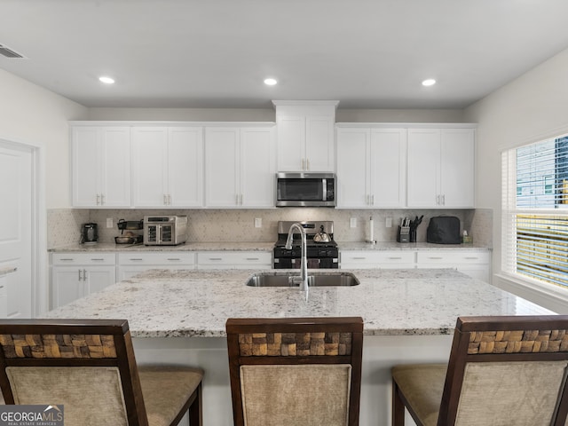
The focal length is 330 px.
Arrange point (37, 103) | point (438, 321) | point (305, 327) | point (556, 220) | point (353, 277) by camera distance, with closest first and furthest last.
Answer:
point (305, 327) < point (438, 321) < point (353, 277) < point (556, 220) < point (37, 103)

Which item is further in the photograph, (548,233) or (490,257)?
(490,257)

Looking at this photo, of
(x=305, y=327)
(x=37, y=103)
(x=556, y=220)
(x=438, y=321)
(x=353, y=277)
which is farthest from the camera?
(x=37, y=103)

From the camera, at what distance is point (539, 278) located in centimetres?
307

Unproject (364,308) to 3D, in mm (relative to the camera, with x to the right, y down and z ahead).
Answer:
(361, 429, 1471)

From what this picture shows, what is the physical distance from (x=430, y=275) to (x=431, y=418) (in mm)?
1161

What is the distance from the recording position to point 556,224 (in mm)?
2863

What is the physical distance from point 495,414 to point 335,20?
2.34 metres

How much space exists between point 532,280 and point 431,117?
7.61 feet

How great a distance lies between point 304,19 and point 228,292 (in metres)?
1.87

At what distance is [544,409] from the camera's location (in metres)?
1.05

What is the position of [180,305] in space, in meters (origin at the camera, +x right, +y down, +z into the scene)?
(-0.48, 0.43, 1.52)

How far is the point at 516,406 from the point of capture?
1.04m

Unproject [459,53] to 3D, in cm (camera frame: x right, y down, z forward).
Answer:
(146, -133, 273)

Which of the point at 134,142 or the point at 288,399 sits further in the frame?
the point at 134,142

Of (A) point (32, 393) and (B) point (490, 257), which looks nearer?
(A) point (32, 393)

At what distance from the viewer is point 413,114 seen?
4363 mm

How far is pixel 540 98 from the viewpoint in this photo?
9.59 ft

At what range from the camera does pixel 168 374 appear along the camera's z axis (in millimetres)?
1386

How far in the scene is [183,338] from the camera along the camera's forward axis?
58.9 inches

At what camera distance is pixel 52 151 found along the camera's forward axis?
3717mm

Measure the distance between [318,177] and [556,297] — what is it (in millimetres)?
2498

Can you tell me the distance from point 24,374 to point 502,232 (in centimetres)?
407
